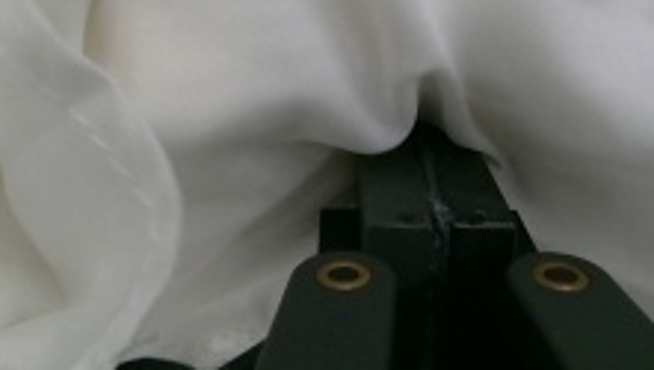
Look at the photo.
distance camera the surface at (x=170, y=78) Approximately 10.4 cm
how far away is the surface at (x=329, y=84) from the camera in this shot Approximately 11.1 cm
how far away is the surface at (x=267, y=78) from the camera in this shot Approximately 10.8 cm
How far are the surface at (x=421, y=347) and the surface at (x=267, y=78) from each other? Approximately 5.0 cm
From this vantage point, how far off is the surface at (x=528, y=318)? Approximately 7.1 cm
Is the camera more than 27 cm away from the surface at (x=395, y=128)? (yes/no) No
